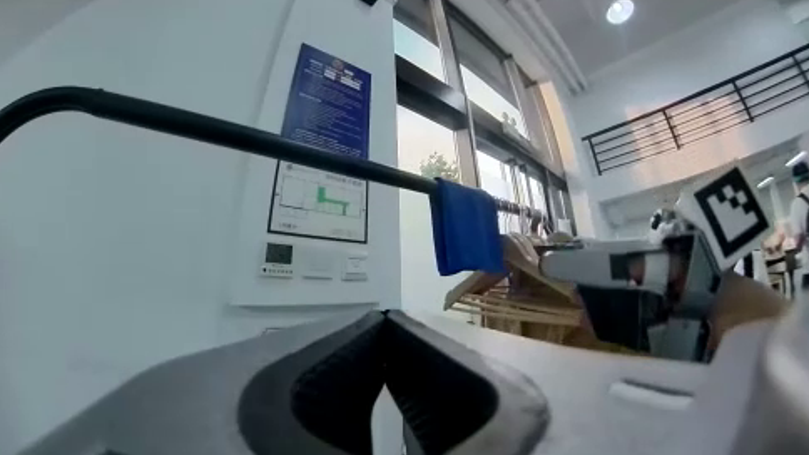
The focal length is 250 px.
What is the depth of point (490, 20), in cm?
305.2
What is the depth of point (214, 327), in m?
0.485
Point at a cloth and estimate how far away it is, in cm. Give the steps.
Position in the image: (462, 211)
Edges: (461, 185), (471, 269)
Apparent size = √((471 - 461)² + (269 - 185)²) = 85 px
Physical size ≈ 12.9 cm
Distance = focal length × physical size / apparent size = 250 × 12.9 / 85 = 37.9 cm
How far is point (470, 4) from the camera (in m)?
2.829
